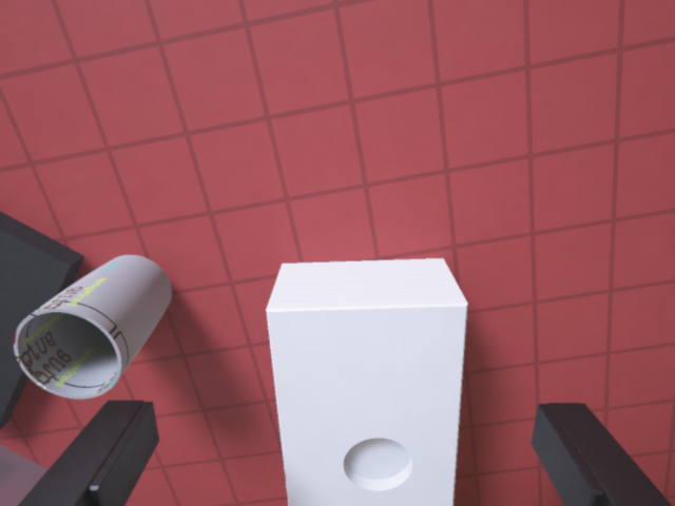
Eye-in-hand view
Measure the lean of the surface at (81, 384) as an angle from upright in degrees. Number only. 0
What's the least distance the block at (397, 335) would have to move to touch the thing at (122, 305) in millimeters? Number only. 41
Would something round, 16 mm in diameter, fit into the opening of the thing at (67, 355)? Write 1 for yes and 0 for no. 1
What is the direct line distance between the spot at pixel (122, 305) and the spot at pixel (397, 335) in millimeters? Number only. 83
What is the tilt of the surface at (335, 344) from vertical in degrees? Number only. 90
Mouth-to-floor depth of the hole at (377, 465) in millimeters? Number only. 5
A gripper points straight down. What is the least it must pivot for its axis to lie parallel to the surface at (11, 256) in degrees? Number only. 90
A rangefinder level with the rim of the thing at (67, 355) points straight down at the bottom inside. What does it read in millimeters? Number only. 42
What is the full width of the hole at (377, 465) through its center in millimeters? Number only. 24
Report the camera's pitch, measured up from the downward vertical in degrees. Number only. 21
